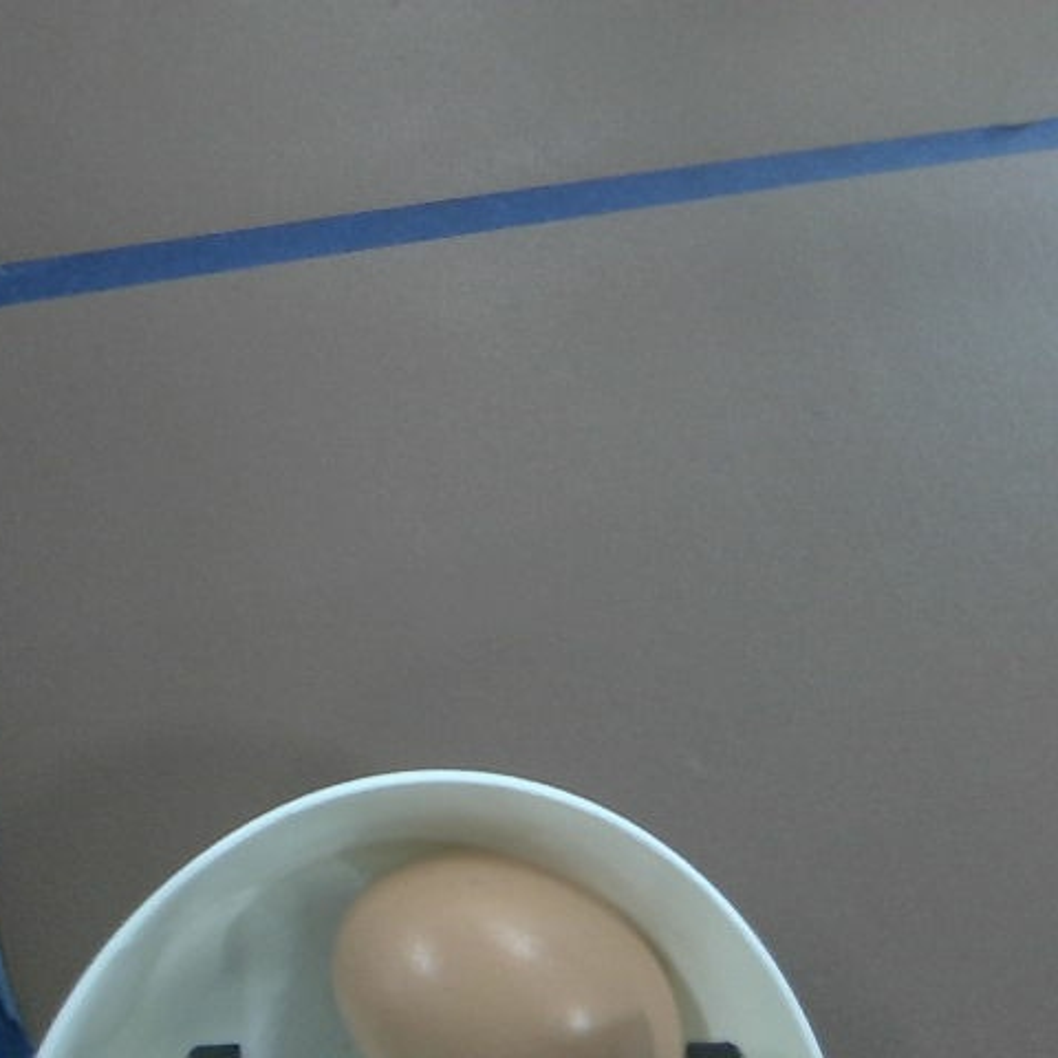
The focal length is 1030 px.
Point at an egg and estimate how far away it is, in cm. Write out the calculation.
Location: (470, 953)
Edge pixels: (333, 954), (653, 954)
Span in pixels = 653 - 333 = 320 px
True span ≈ 5.1 cm
Depth = focal length * true span / span in pixels = 1030 * 5.1 / 320 = 16.4 cm
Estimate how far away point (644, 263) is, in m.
0.250
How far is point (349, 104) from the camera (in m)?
0.249
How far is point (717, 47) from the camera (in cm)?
27.8
